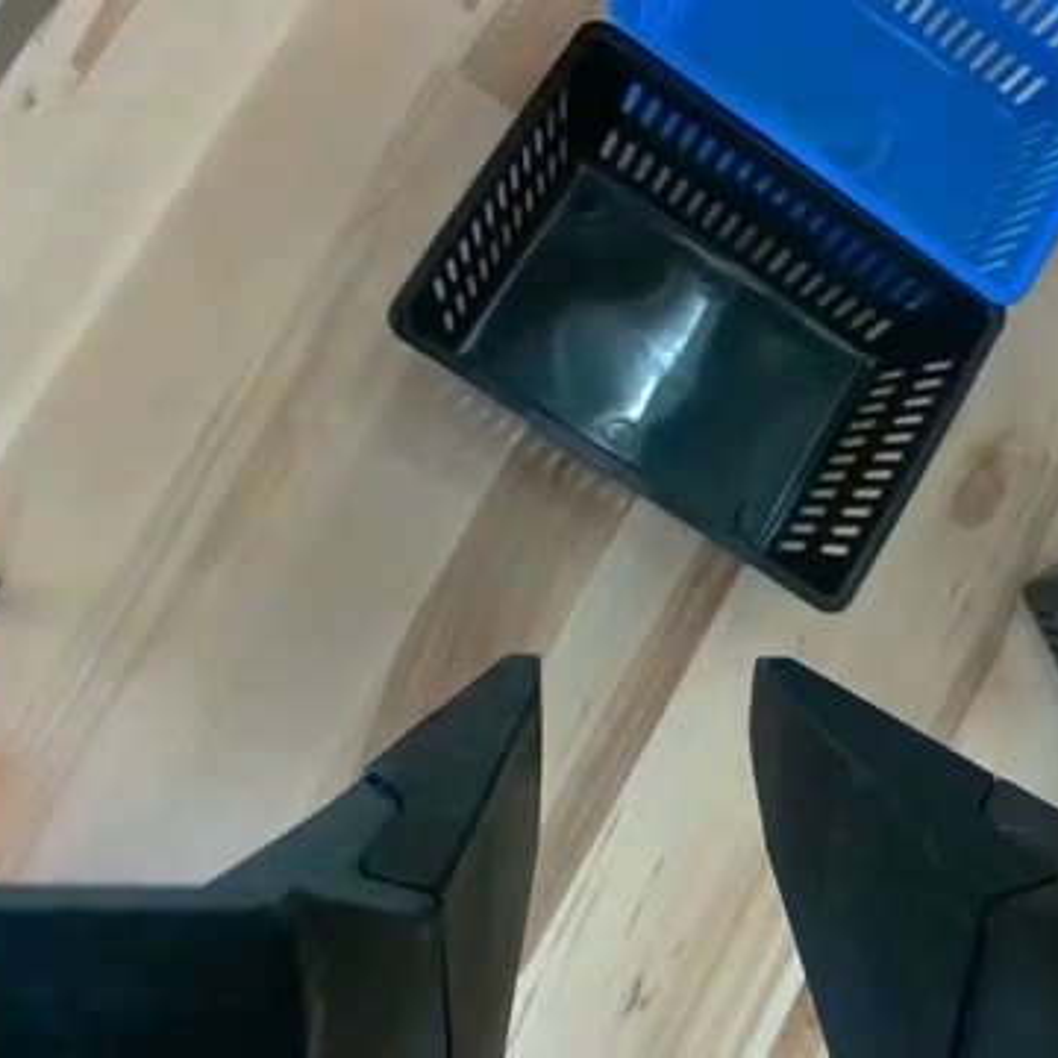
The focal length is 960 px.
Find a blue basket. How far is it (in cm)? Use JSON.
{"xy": [953, 104], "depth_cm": 35.4}
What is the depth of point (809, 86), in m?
0.346
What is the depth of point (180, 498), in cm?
30.3
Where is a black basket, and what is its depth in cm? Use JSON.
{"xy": [659, 289], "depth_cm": 33.2}
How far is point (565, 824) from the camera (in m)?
0.318
